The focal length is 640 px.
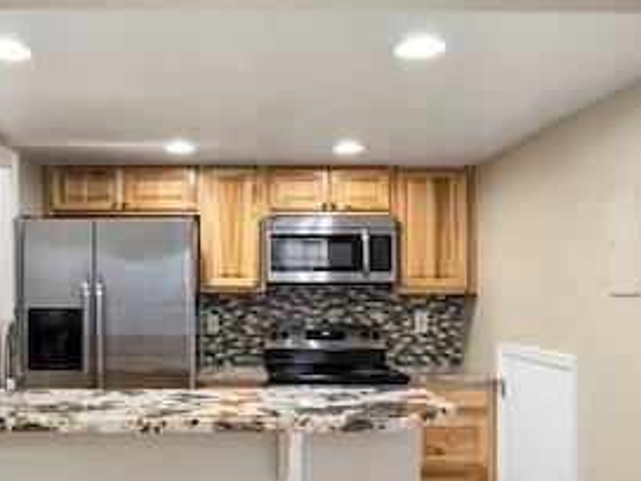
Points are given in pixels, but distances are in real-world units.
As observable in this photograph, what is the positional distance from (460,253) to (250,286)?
1267 mm

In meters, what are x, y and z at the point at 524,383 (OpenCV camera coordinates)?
(0.96, 0.71, 3.23)

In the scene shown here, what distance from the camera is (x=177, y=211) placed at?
3706 millimetres

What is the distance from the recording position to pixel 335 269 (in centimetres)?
372

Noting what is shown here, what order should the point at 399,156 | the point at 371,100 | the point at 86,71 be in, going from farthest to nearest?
the point at 399,156
the point at 371,100
the point at 86,71

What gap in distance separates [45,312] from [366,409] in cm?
220

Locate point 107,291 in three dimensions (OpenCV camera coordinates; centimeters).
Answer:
(-109, 26, 312)

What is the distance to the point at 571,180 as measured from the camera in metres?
2.89

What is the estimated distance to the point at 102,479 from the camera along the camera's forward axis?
1.55 metres

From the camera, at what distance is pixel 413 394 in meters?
1.58

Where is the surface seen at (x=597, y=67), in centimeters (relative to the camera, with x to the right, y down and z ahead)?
(87, -55, 227)

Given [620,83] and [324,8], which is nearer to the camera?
[324,8]

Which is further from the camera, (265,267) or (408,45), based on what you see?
(265,267)

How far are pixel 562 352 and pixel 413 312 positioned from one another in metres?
1.36

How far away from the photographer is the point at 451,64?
2.20 meters

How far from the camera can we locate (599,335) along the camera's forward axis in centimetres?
260

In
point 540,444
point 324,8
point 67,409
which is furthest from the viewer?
point 540,444

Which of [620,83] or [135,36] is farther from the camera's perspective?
[620,83]

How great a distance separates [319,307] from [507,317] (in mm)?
1136

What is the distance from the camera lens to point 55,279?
3094mm

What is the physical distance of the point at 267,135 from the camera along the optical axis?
3109 mm

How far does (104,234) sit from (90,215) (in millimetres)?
543

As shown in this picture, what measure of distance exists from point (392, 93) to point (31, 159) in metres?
2.06
